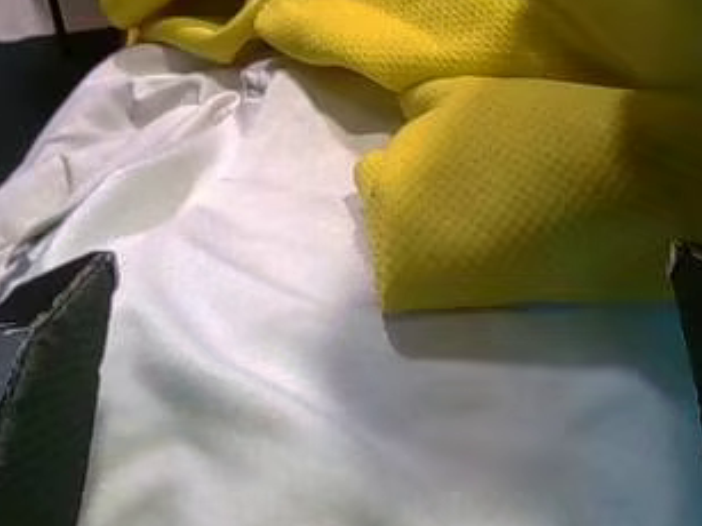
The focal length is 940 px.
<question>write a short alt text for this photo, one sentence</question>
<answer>Yellow textured fabric lying on wrinkled white cloth, seen between two black gripper fingers.</answer>
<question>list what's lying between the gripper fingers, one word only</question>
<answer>Fabric</answer>
<question>Give the 3D distance separating the spot at column 309, row 122 and the spot at column 316, row 380. Tell me briefly.</question>
<answer>~8.5 cm</answer>
<question>distance the white garment seen at column 296, row 483 and the yellow garment seen at column 458, row 49
Tell me briefly.</question>
<answer>Roughly 10.3 cm.</answer>
<question>how far away is the spot at column 426, row 273 from the camera in this shot
Tell me briefly.</question>
<answer>15.3 cm from the camera.</answer>
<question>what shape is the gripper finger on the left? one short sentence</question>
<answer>It's a dark wedge that narrows to a blunt tip at the top.</answer>
